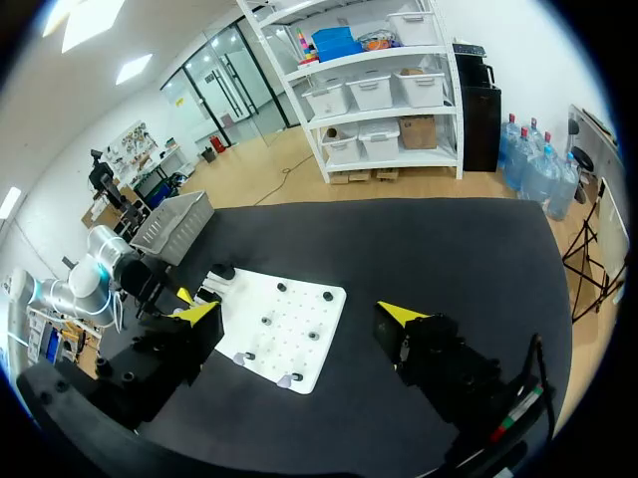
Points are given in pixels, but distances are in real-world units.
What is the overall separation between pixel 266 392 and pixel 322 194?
1.64 m

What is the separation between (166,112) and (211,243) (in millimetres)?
4992

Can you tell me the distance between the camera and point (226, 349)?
285mm

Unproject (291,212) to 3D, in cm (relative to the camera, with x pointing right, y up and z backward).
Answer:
(-3.3, 4.4, -46.4)

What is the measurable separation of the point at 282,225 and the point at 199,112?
4636 mm

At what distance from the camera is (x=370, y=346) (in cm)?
22.4

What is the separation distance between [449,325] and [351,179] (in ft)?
5.70

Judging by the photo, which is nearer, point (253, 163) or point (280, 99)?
point (253, 163)

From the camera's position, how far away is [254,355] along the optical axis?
0.26 m

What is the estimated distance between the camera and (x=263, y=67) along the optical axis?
8.555 feet

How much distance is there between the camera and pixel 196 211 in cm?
55.4

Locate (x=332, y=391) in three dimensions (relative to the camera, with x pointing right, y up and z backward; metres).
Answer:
(0.032, -0.193, -0.200)

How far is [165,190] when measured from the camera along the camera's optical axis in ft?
10.80

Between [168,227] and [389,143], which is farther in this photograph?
[389,143]

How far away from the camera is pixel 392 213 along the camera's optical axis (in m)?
0.35

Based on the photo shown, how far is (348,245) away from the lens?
1.126 ft

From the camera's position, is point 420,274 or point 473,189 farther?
point 473,189
